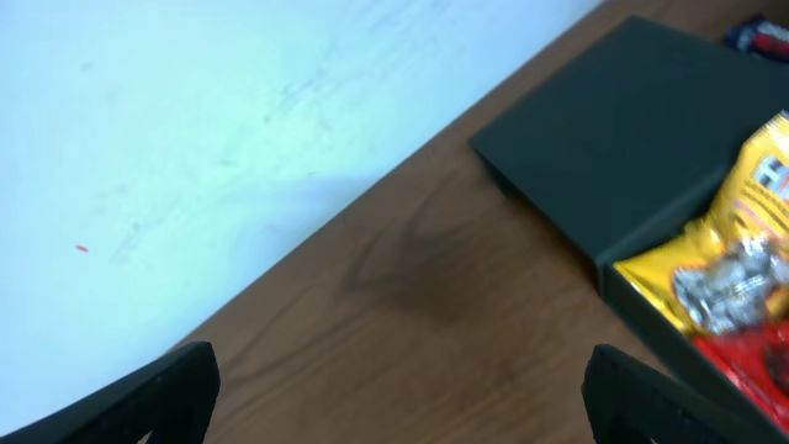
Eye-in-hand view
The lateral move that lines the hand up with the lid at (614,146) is 17.7 cm right.
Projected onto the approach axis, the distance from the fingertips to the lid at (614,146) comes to 24.7 cm.
